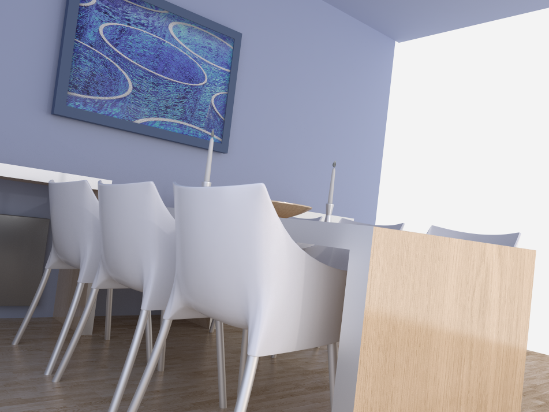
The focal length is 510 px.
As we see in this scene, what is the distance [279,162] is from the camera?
4203 millimetres

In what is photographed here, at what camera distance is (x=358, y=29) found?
15.7 ft

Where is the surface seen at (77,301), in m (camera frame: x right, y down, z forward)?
(-0.82, 0.40, 2.11)

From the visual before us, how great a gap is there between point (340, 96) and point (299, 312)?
3582mm

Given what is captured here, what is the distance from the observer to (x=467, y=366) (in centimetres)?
165

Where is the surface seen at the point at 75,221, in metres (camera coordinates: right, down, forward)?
(-0.84, 0.06, 2.16)

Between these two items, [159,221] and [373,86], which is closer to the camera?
[159,221]

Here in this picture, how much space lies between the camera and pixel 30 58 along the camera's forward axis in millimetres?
2916

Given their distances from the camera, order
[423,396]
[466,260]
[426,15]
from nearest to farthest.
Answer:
[423,396]
[466,260]
[426,15]

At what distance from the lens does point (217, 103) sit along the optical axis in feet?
12.1

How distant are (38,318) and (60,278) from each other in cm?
25

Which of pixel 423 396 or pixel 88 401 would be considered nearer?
pixel 423 396

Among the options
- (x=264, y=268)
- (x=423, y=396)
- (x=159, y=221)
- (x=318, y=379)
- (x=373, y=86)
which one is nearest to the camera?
(x=264, y=268)

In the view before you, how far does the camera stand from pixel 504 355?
71.6 inches

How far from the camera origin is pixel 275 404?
201 cm

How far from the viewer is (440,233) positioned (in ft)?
8.33

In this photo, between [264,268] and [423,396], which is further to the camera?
[423,396]

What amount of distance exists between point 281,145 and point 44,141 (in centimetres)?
187

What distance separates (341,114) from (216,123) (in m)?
1.44

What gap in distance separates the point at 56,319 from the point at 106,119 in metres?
1.23

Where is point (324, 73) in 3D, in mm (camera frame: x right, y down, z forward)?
(436, -1161, 4504)

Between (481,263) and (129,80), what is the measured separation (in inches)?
96.2

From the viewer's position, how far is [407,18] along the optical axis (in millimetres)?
4623
